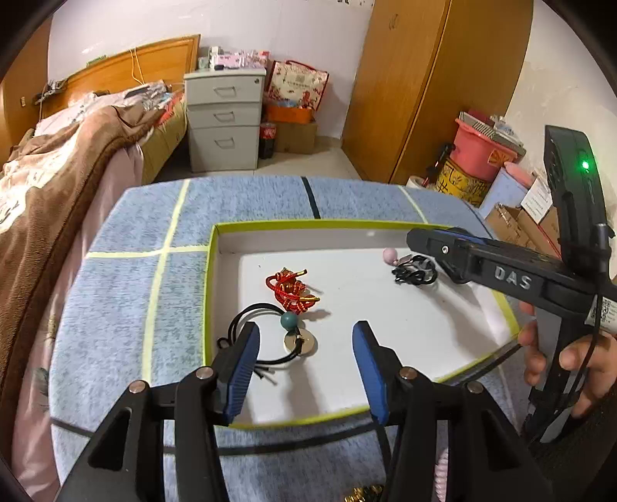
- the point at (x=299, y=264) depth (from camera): 21 centimeters
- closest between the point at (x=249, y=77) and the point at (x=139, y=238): The point at (x=139, y=238)
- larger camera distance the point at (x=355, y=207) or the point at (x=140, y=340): The point at (x=355, y=207)
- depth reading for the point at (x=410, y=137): 85 centimeters
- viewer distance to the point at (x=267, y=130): 121 centimeters
